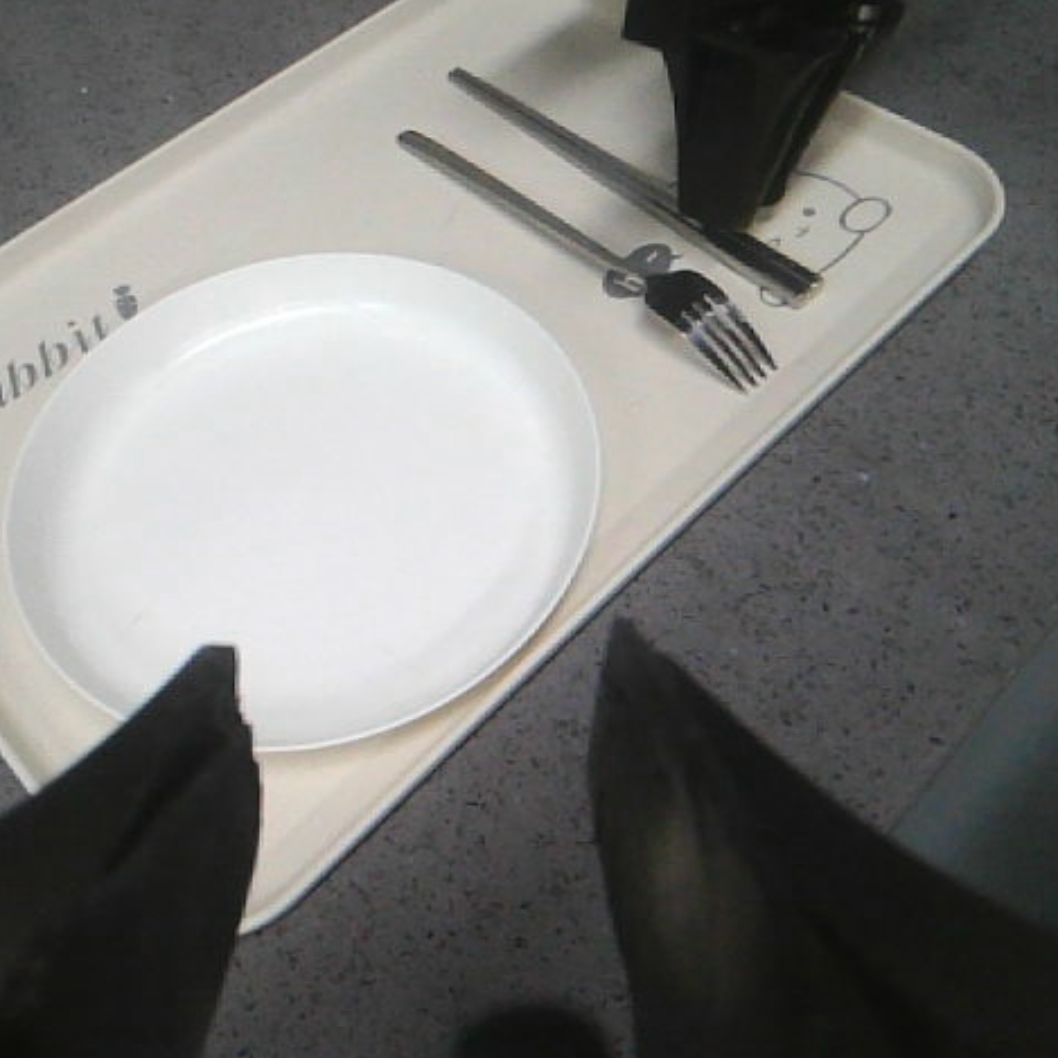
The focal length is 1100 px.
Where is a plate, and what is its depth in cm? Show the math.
Location: (307, 488)
Edges: (35, 423), (575, 569)
Size in the image = sqrt((575 - 35)^2 + (569 - 423)^2) = 559 px
Actual size: about 18.2 cm
Depth = focal length * actual size / size in the image = 1100 * 18.2 / 559 = 35.8 cm
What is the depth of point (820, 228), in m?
0.40
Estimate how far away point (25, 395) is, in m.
0.40
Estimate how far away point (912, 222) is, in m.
0.40
